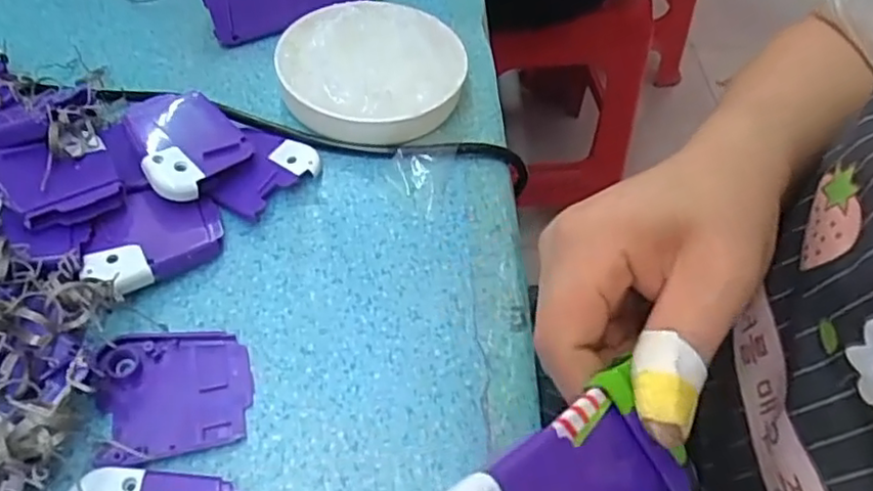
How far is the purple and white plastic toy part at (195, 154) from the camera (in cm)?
33.5
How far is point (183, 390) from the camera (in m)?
0.261
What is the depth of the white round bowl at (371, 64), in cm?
37.8
